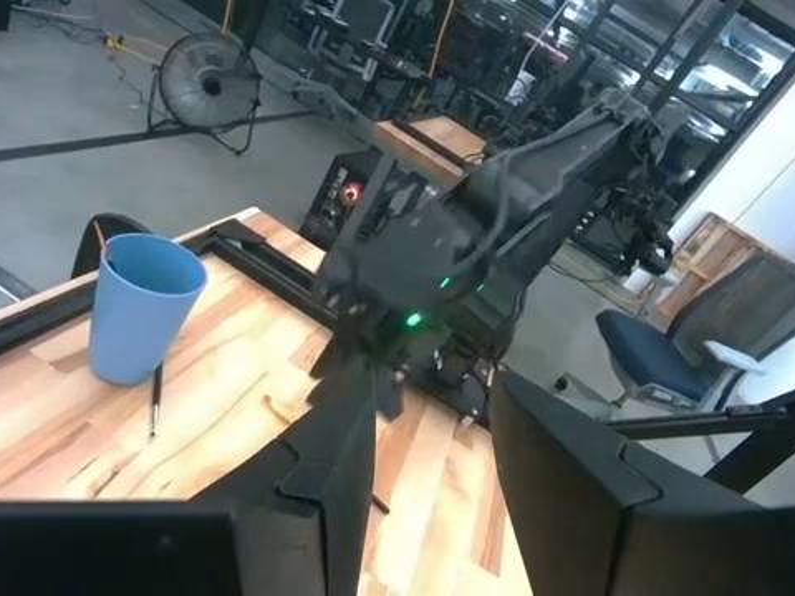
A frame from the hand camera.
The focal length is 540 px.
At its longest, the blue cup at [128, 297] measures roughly 13.7 centimetres.
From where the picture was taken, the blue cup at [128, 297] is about 42.0 centimetres away.
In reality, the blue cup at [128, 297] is 7.0 centimetres wide.
